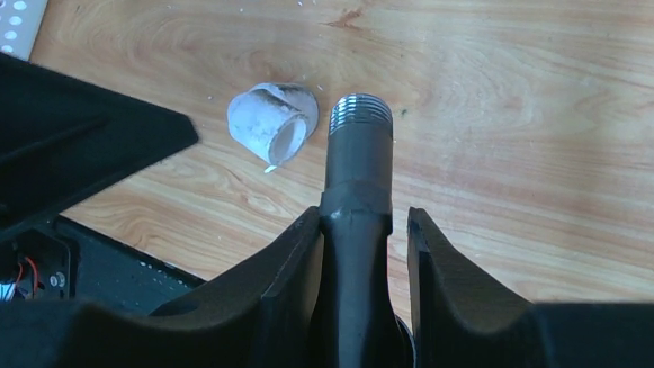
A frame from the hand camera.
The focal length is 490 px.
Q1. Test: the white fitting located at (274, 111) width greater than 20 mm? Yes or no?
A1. Yes.

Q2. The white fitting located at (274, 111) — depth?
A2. Roughly 25.4 cm.

